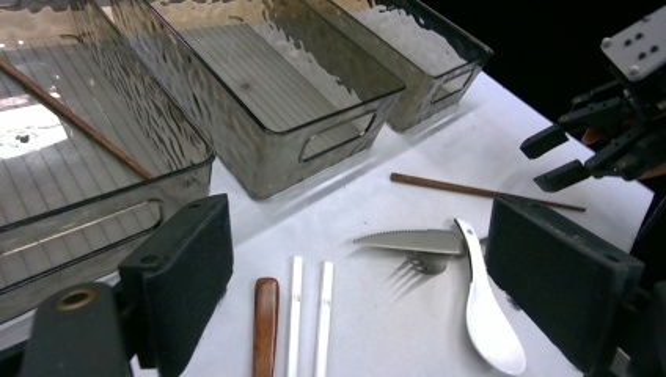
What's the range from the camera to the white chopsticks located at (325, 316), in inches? Looks like 9.1in.
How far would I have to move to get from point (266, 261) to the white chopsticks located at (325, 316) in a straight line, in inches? roughly 2.3in
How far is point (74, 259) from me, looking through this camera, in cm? It's 17.8cm away.
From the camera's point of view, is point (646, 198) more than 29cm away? yep
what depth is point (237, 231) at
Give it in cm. Approximately 25.4cm.
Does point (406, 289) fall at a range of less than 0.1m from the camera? nope
